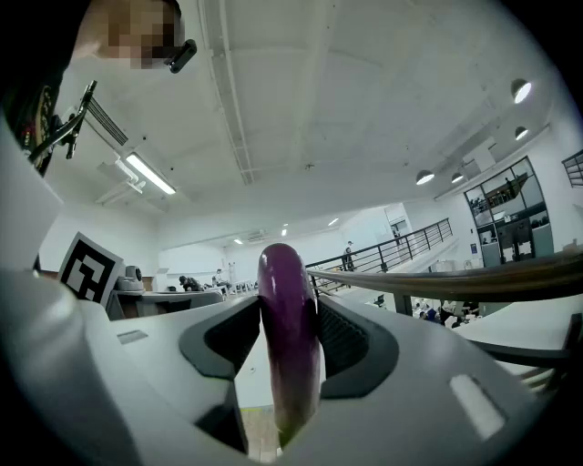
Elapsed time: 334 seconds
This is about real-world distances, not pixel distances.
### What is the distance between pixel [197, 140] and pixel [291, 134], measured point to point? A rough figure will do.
1.8 m

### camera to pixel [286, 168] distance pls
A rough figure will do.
3.3 m

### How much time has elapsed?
334 seconds

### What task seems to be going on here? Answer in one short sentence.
The gripper is picking up or moving an eggplant.

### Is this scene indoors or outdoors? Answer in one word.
Indoors

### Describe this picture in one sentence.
A gripper holds a shiny purple eggplant upright in a large white indoor space with a staircase railing and ceiling lights behind it.

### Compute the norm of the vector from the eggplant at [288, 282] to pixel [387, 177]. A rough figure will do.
5.1 m

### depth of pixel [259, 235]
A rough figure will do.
5.4 m

